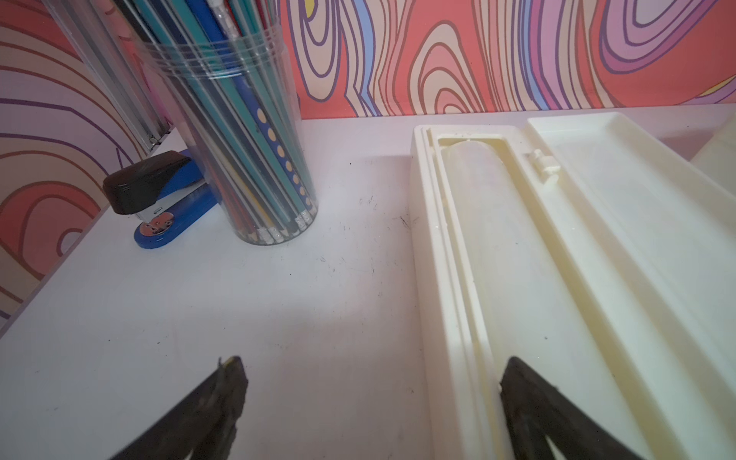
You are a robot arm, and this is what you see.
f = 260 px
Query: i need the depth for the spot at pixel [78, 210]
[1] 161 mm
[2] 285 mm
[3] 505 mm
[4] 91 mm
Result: [2] 285 mm
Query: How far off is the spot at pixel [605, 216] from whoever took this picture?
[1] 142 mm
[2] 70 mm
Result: [1] 142 mm
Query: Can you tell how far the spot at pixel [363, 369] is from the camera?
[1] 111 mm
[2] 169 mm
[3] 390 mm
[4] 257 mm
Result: [2] 169 mm
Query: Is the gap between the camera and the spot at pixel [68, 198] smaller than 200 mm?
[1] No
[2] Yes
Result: [1] No
